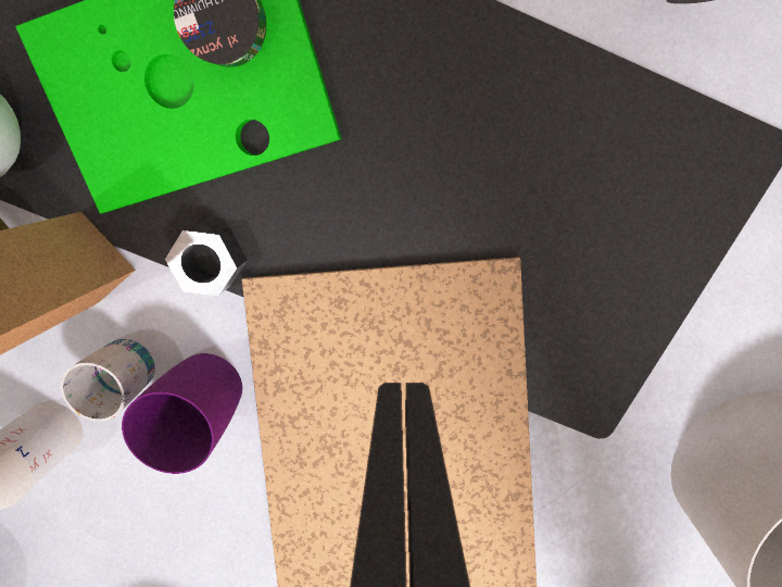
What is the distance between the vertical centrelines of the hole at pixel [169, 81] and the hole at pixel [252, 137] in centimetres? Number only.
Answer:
6
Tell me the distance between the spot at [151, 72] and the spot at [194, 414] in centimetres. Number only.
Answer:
22
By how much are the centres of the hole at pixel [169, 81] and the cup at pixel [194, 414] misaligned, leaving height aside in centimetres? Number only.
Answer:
20
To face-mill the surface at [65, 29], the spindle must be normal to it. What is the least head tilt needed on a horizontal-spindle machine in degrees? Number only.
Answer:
90
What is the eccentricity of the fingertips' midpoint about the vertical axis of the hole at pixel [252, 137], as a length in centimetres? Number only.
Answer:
11
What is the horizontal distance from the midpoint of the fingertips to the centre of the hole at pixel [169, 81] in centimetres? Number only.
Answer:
16
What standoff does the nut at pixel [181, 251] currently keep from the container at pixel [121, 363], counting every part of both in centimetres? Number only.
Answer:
6
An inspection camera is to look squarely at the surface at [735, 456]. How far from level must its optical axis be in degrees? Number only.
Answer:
0
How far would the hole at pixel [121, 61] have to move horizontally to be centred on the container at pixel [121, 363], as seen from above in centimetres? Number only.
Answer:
20
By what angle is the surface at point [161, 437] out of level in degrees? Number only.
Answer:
88
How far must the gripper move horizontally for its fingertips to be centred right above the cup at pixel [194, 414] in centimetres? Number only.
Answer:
19
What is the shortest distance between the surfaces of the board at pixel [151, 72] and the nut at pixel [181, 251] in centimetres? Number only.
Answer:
2
